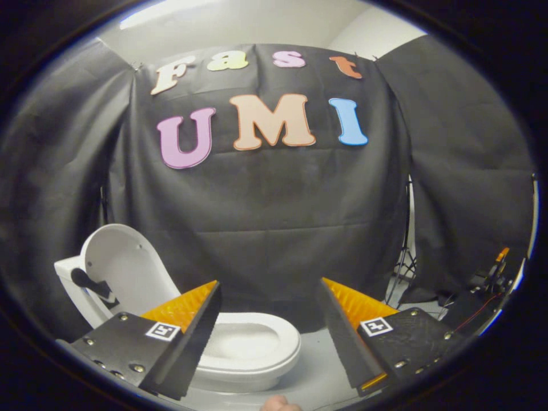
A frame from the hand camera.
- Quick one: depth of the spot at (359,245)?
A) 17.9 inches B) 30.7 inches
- B) 30.7 inches
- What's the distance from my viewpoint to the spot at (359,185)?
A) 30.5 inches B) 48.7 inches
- A) 30.5 inches
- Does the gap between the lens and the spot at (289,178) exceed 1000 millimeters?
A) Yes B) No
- B) No
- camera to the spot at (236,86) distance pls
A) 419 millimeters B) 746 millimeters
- B) 746 millimeters
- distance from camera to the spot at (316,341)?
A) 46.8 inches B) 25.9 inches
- B) 25.9 inches
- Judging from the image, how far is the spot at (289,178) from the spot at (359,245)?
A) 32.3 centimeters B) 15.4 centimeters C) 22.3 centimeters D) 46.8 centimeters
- D) 46.8 centimeters
